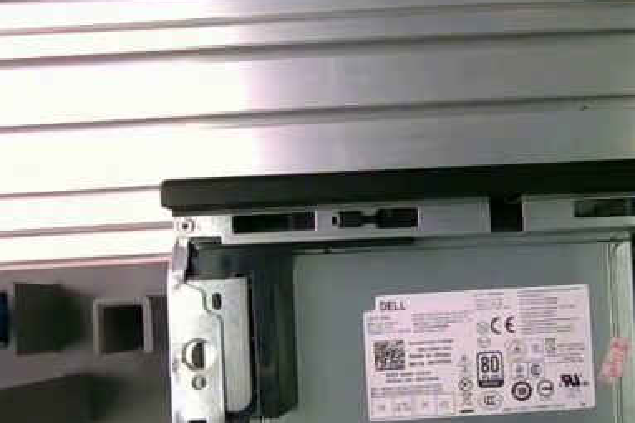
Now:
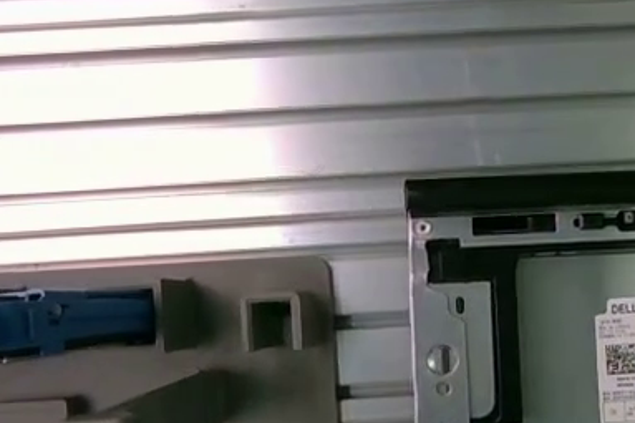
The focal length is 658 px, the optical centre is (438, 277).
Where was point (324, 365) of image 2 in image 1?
hidden
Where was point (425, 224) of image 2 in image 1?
[187, 223]
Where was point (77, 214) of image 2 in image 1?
out of view
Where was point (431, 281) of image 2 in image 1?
[189, 277]
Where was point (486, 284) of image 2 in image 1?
[243, 280]
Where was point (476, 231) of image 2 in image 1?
[237, 229]
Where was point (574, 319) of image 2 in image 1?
[342, 316]
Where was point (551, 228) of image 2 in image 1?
[310, 226]
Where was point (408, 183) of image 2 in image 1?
[167, 182]
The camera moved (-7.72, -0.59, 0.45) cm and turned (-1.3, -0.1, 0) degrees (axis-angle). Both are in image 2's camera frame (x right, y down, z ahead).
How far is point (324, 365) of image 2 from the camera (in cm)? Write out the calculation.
Same point in image 1: hidden, so can't triangulate
Depth ≈ 36.9 cm
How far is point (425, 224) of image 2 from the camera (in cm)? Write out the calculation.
Same point in image 1: (187, 223)
Lens distortion: small
Corrected for the turn = (187, 223) rotated by (1.3, 0.1, 0) degrees = (188, 208)
Parallax in x = 188 - 425 = -237 px
Pixels from centre = 188 - 438 = -250 px
Depth = (focal length × move right - pixels from centre × move ahead) / parallax = (658 × (-7.72) - (-250) × 0.45) / (-237) = (-5079.76 - (-112.5)) / (-237) = -4967.26 / (-237) = 21.0 cm
